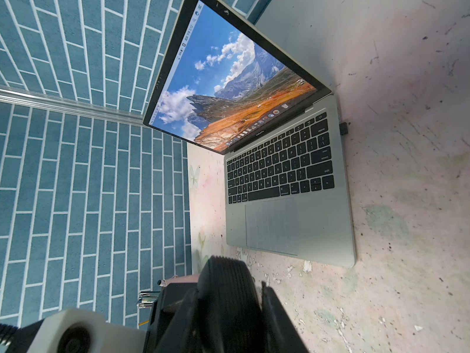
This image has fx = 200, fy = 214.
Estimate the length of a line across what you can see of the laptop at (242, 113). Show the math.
Actual size ≈ 33.2 cm
Edges: (177, 19), (349, 267)
Size in the image = √((349 − 177)² + (267 − 19)²) = 302 px
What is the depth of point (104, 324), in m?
0.120
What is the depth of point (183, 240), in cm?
76.1
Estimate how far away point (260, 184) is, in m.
0.394
